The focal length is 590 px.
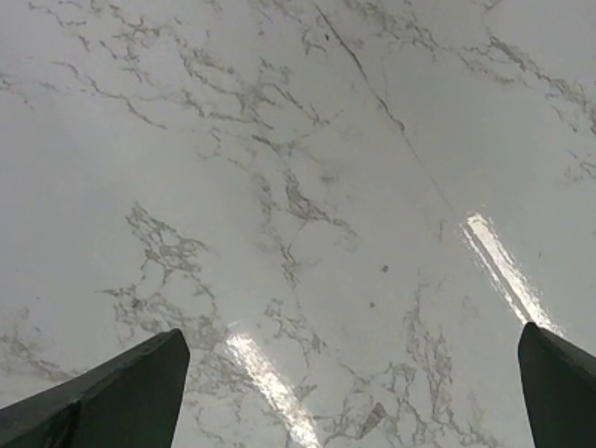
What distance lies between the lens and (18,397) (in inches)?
13.84

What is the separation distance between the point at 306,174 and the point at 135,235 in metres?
0.104

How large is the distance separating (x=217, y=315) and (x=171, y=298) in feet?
0.093

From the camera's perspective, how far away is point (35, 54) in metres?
0.347

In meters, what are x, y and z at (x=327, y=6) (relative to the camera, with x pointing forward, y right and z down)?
(0.341, 0.017, -0.122)

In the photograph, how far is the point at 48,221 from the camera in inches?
13.73

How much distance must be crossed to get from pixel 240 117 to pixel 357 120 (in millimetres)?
67

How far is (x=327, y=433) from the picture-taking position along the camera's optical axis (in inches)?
13.65

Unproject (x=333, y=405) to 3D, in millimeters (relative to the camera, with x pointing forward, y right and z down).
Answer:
(346, 21, 109)

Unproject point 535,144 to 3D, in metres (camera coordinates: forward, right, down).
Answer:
(0.338, 0.140, -0.047)

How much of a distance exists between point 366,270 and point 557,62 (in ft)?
0.544

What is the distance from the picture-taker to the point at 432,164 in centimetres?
34.1

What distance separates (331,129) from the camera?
342 millimetres

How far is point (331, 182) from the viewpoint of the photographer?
343 millimetres

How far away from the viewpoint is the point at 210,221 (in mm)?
346

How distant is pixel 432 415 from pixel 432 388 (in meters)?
0.017

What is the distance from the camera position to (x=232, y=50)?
343 millimetres

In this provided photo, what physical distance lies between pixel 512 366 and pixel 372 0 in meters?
0.230
